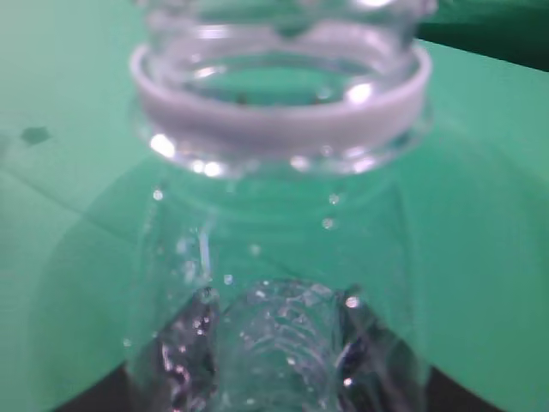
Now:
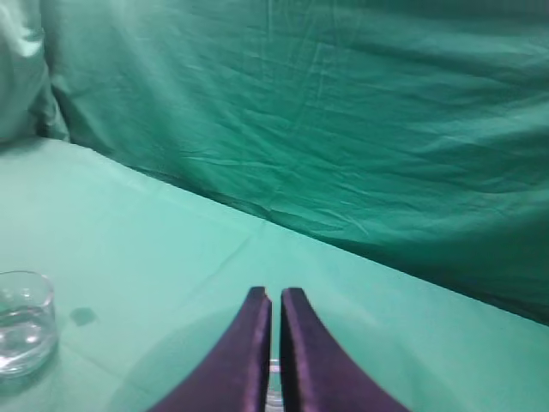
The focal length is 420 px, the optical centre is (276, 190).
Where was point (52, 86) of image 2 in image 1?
out of view
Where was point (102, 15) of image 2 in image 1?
out of view
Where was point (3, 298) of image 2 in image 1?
out of view
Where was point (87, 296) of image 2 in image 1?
[43, 112]
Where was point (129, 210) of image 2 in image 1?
[111, 10]
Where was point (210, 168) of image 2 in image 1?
out of view
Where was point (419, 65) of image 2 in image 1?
out of view
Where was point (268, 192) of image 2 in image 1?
out of view
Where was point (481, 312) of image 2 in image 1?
out of view
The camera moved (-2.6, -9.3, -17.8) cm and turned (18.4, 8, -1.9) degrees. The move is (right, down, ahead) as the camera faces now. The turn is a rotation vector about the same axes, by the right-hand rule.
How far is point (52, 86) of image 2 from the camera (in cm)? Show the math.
In image 1: out of view, so can't triangulate
Depth by eye ≈ 88.9 cm
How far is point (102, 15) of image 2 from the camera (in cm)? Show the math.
In image 1: out of view, so can't triangulate
Depth by eye ≈ 75.3 cm
